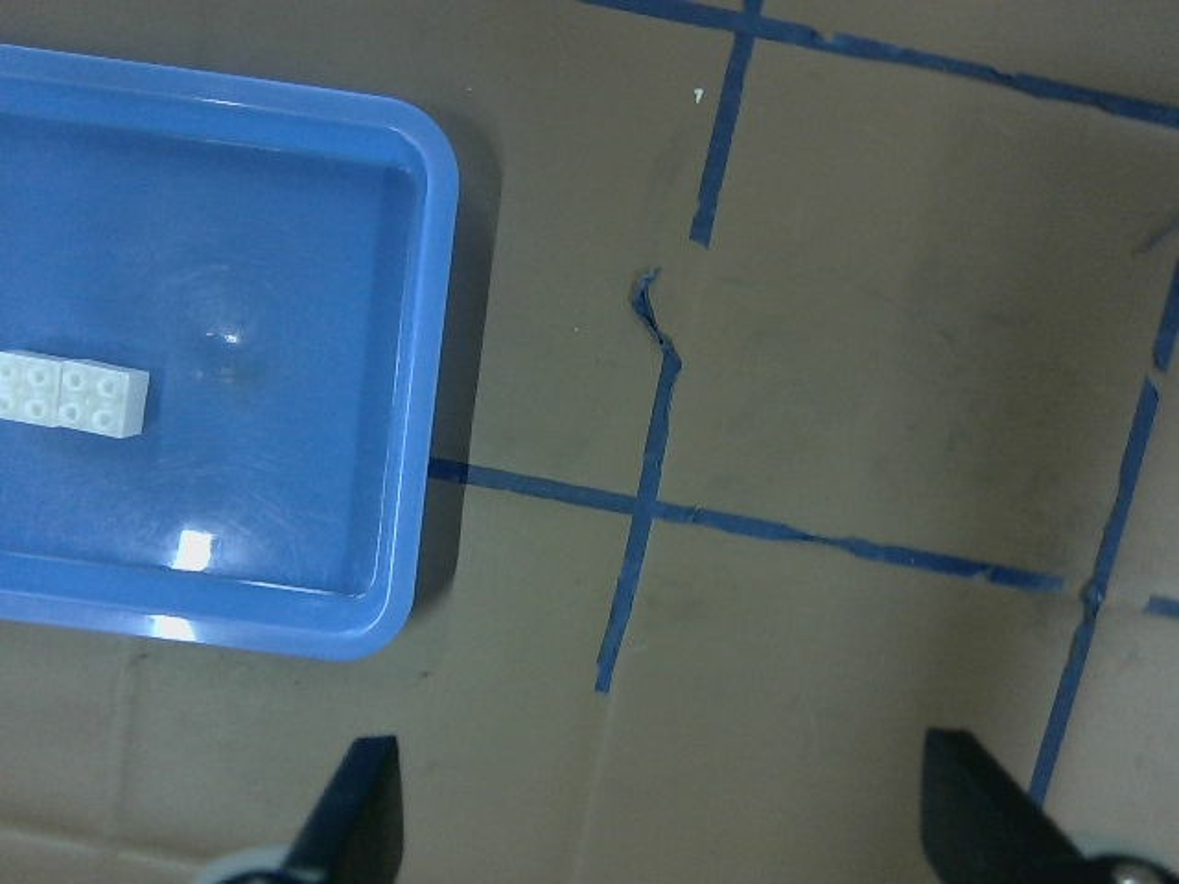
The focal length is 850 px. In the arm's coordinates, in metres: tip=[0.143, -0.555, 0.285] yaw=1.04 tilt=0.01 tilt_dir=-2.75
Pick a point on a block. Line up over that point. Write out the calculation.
Block: at (104, 396)
Going straight down, the gripper lands at: (623, 508)
Offset right in the picture: about -0.248 m
Offset up in the picture: about 0.063 m
Picture right, in the arm's axes = (cos(yaw), sin(yaw)) = (cos(1.04), sin(1.04)) = (0.506, 0.862)
Picture up, in the arm's axes = (-sin(yaw), cos(yaw)) = (-0.862, 0.506)
Move = offset right * picture right + offset up * picture up = -0.248 * (0.506, 0.862) + 0.063 * (-0.862, 0.506) = (-0.180, -0.182) m
Target = tip + move = (0.143, -0.555) + (-0.180, -0.182) = (-0.037, -0.737) m
Length of the move = sqrt((-0.180)^2 + (-0.182)^2) = 0.256 m
Lined up already (within 0.02 m)? 0.256 >= 0.02, so no
